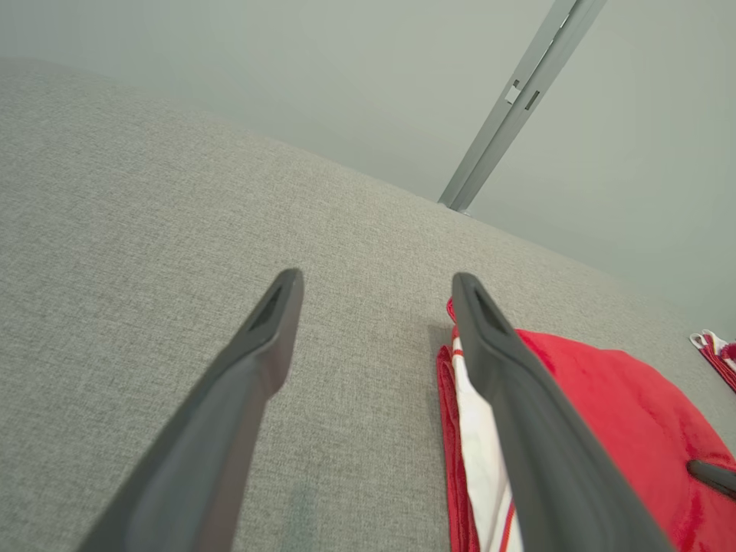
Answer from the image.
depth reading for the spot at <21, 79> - 27.8 cm
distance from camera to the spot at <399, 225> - 33.4 cm
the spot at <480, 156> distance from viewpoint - 67.6 cm
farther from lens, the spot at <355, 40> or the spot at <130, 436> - the spot at <355, 40>
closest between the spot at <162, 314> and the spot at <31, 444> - the spot at <31, 444>
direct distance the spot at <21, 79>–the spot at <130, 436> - 31.4 cm
